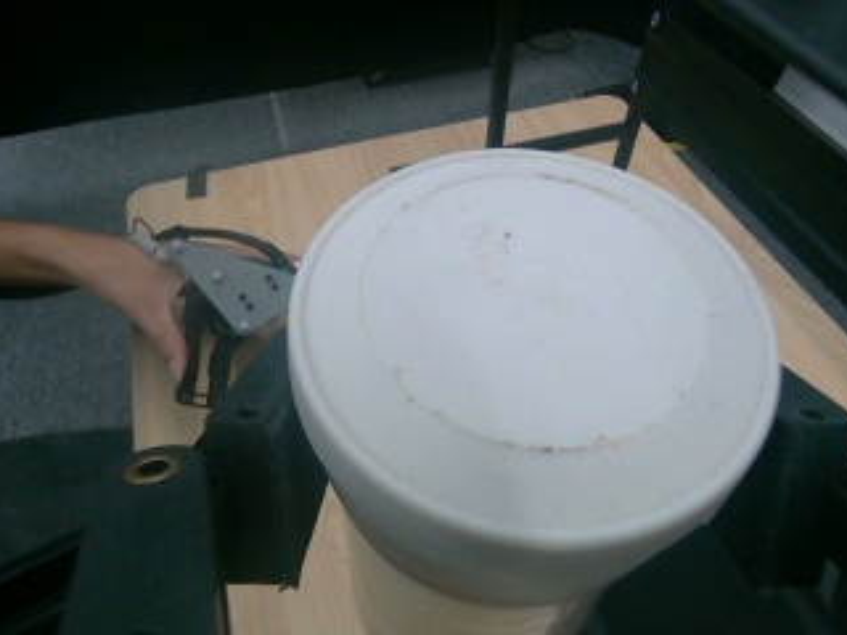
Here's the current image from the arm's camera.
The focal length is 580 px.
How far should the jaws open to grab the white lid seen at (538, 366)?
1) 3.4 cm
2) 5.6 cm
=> 2
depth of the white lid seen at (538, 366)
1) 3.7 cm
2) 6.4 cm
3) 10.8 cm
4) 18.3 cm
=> 2
